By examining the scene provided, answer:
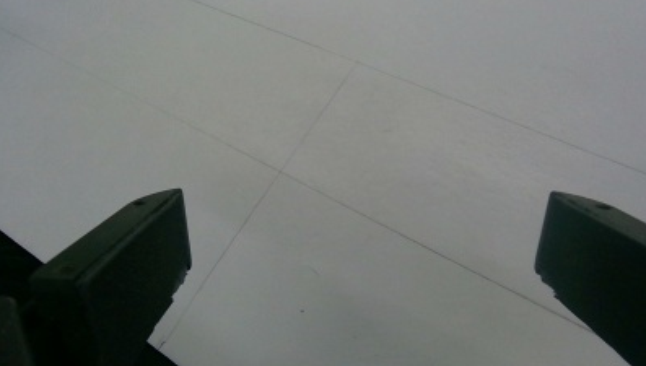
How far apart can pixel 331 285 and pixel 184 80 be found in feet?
0.553

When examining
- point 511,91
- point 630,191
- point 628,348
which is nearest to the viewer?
point 628,348

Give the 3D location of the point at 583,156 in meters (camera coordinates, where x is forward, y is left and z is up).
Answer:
(0.193, -0.145, 0.014)

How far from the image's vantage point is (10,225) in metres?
0.207

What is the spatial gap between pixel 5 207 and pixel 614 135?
1.170 feet

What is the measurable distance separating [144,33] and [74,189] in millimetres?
128

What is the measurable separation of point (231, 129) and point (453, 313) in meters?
0.162

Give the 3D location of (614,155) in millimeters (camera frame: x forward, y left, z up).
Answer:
(191, -161, 15)

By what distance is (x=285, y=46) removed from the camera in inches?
9.68

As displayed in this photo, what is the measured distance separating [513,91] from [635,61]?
7.9 cm

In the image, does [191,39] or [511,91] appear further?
[191,39]

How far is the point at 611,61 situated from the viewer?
0.711 ft

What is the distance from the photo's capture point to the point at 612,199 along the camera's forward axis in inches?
7.17

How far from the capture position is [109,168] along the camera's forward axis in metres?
0.217

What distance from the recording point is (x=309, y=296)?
17.6cm

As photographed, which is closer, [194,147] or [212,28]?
[194,147]

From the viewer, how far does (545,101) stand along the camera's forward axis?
0.687 feet

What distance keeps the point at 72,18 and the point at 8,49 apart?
50mm

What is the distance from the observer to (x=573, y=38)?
22.7cm

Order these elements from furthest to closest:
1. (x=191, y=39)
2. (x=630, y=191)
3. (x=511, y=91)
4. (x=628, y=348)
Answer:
(x=191, y=39), (x=511, y=91), (x=630, y=191), (x=628, y=348)

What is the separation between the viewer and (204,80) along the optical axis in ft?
0.787

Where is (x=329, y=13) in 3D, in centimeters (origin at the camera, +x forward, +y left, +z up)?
(25.6, -0.5, 12.3)
